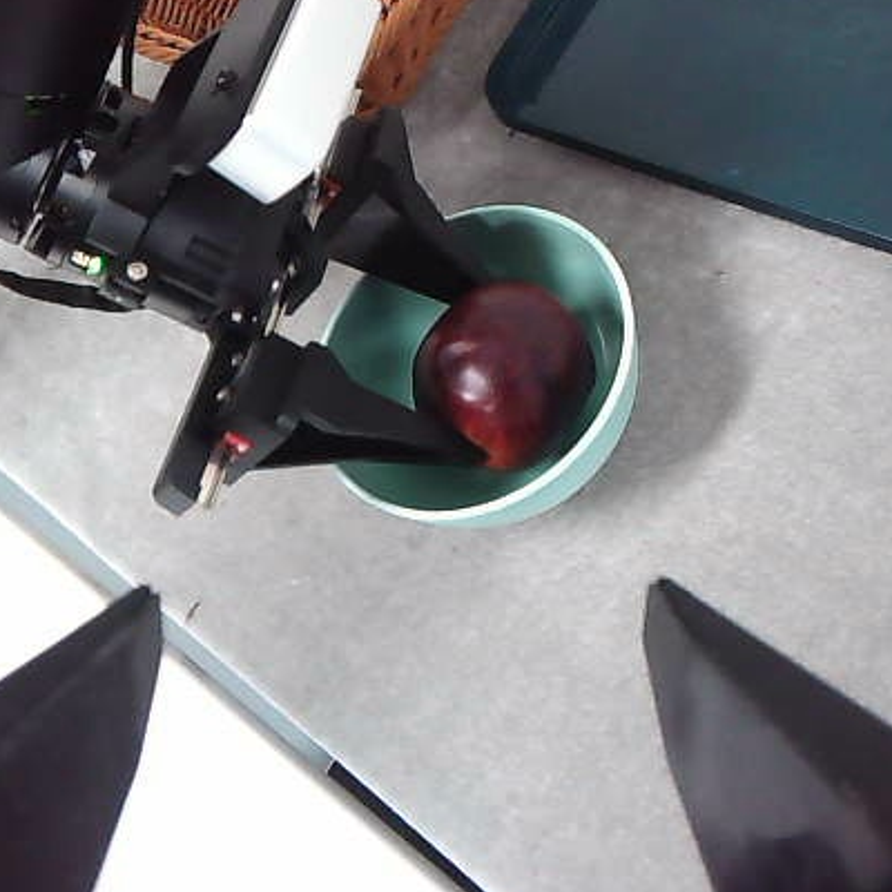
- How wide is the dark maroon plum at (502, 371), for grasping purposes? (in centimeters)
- My estimate is 5.4 cm.
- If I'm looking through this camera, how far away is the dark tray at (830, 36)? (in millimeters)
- 390 mm, roughly.
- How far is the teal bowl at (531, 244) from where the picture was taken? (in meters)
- Roughly 0.345 m.
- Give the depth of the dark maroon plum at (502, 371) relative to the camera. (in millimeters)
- 306 mm or so.
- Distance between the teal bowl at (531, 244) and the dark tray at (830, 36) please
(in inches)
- ~6.1 in
